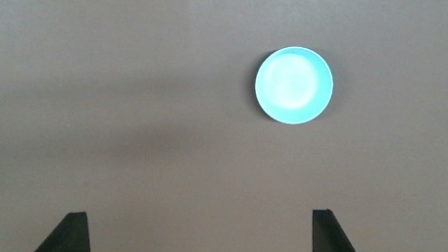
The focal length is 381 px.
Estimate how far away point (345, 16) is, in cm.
61.5
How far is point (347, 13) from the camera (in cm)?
61.4
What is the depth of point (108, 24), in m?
0.62
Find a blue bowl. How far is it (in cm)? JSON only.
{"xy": [293, 85], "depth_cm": 62.4}
